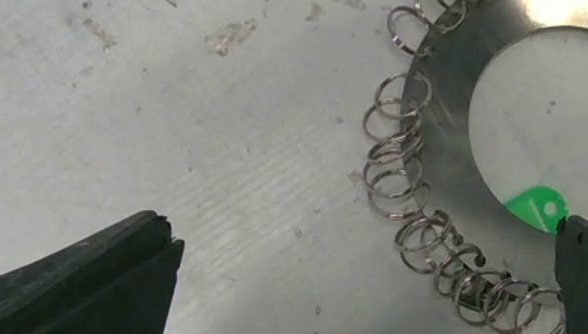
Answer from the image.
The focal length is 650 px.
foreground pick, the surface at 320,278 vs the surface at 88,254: The surface at 88,254
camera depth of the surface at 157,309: 14.3 centimeters
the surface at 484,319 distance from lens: 23.8 centimeters
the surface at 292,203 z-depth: 24.8 centimeters
